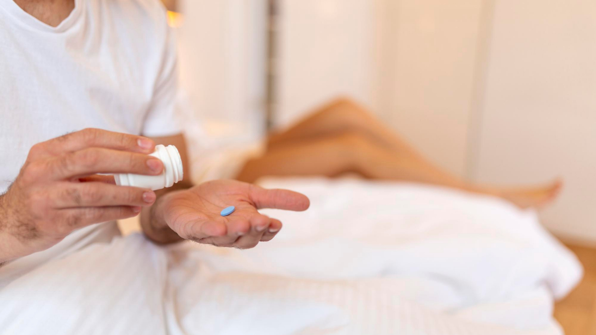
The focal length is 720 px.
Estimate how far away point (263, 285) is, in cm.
94.8
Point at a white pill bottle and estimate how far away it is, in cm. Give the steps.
Position in the image: (159, 179)
Endpoints: (116, 184), (182, 160)
Apparent span = sqrt((182 - 116)^2 + (184 - 160)^2) = 70 px
Physical span ≈ 7.0 cm
Depth = focal length * physical span / apparent span = 720 * 7.0 / 70 = 72.0 cm
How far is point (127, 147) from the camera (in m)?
0.704
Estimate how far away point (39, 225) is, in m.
0.708
